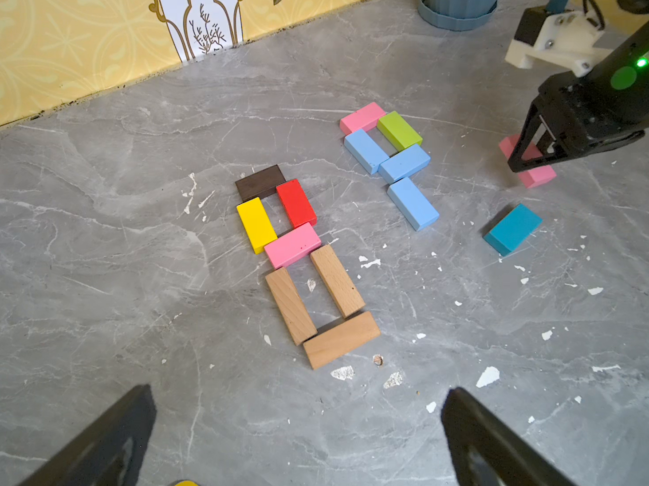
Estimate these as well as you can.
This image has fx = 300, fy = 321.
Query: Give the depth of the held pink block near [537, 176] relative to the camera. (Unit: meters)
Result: 0.364 m
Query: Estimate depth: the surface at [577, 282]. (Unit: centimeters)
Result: 35.0 cm
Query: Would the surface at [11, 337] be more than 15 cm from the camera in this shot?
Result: Yes
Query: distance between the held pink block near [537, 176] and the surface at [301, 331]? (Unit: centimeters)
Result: 31.1 cm
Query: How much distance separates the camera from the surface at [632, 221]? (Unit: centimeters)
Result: 38.5 cm
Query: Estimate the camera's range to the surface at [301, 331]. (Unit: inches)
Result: 11.7 in
